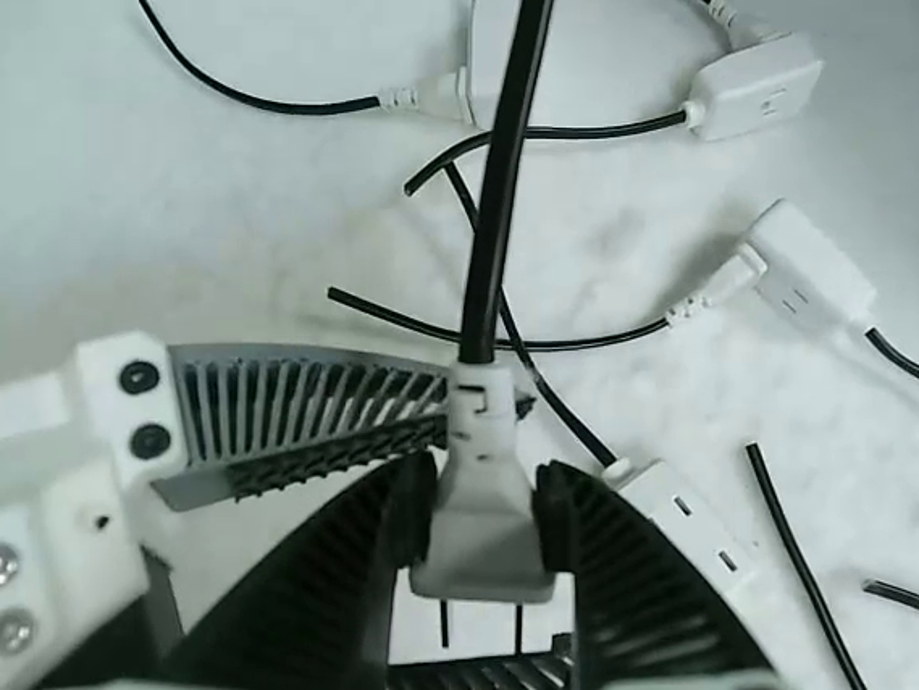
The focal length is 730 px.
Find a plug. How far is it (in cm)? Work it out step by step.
Position in the image: (756, 88)
Edge pixels: (740, 50), (766, 125)
Span in pixels = sqrt((766 - 740)^2 + (125 - 50)^2) = 79 px
Actual span: about 3.4 cm
Depth = focal length * actual span / span in pixels = 730 * 3.4 / 79 = 31.4 cm
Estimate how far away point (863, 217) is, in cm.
30.6
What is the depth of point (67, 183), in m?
0.31
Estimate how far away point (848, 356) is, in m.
0.28
